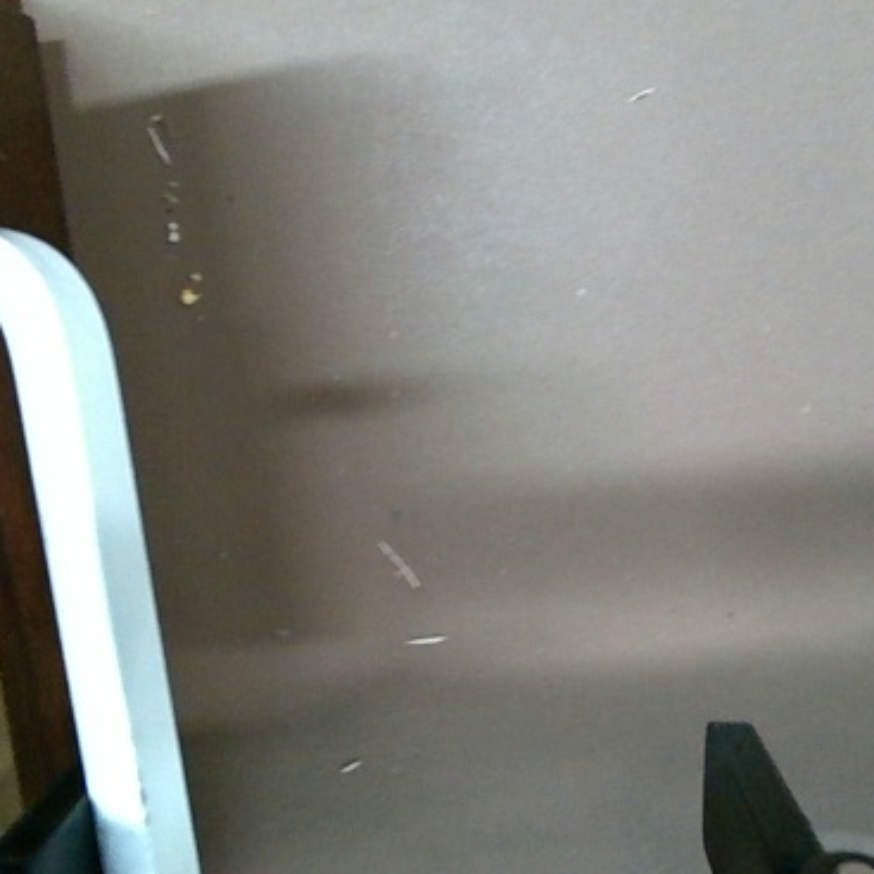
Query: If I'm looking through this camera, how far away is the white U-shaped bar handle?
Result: ~12 cm
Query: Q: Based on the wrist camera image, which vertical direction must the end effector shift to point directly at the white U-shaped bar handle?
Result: up
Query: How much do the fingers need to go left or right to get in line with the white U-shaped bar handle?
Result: 5 cm to the left
